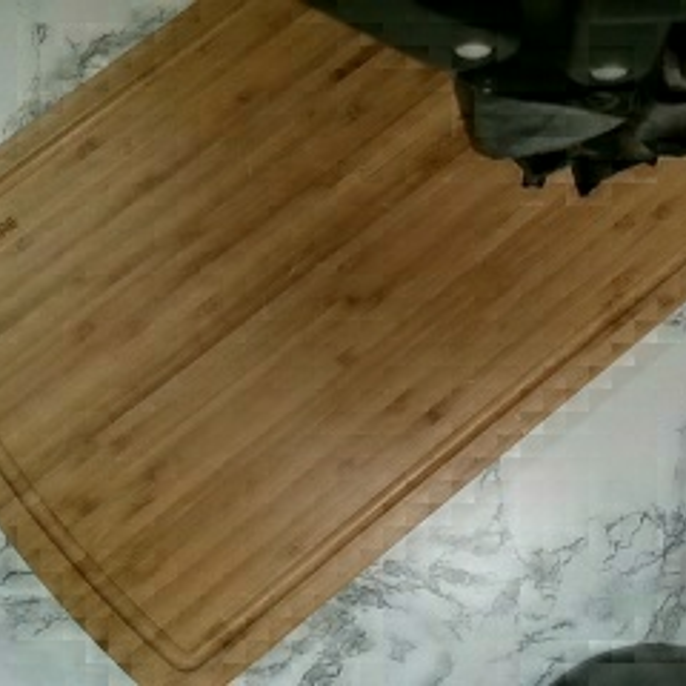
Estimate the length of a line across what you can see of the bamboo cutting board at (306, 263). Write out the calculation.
True size ≈ 29.1 cm
Opposite edges: (131, 53), (479, 469)
Size in pixels = √((479 − 131)² + (469 − 53)²) = 542 px
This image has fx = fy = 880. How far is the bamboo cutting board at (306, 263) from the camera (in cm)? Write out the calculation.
Distance from the camera = focal length × true size / size in pixels = 880 × 29.1 / 542 = 47.2 cm
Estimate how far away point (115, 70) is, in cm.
48.0
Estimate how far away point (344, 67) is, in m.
0.477
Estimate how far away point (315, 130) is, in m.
0.471
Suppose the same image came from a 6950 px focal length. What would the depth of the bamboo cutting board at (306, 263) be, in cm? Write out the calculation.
Distance from the camera = focal length × true size / size in pixels = 6950 × 29.1 / 542 = 373.1 cm
